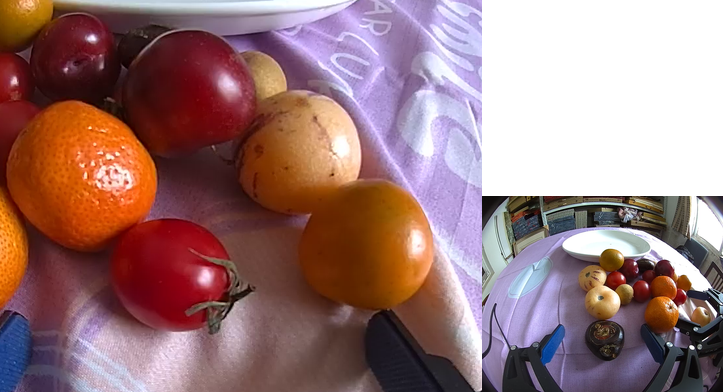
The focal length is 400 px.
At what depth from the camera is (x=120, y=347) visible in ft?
0.334

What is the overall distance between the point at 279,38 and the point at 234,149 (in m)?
0.099

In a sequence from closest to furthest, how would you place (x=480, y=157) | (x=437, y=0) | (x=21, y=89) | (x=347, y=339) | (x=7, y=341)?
(x=7, y=341) → (x=347, y=339) → (x=21, y=89) → (x=480, y=157) → (x=437, y=0)

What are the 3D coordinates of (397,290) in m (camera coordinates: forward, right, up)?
(0.102, 0.043, -0.025)

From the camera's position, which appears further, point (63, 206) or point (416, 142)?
point (416, 142)

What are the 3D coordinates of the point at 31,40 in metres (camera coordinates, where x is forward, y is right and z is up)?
(0.150, -0.090, 0.069)

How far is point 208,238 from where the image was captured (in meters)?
0.105

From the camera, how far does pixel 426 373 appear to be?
0.079 metres

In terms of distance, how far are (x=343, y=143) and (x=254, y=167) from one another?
0.030 m

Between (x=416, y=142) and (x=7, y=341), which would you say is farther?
(x=416, y=142)

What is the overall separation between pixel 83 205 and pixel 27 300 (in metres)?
0.045

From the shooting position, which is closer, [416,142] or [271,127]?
[271,127]

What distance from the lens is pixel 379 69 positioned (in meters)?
0.205

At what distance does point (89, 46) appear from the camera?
0.147m

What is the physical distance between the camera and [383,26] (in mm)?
231

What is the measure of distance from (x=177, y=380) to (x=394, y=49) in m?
0.210

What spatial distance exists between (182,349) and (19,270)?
0.174 feet

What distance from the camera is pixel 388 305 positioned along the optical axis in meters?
0.106

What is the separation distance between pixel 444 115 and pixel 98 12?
17.3 centimetres

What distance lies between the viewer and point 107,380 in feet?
0.311

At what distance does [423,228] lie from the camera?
106 millimetres

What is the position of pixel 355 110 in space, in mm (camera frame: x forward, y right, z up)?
(166, 50, 36)

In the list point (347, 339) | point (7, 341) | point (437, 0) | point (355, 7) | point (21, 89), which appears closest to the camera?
point (7, 341)
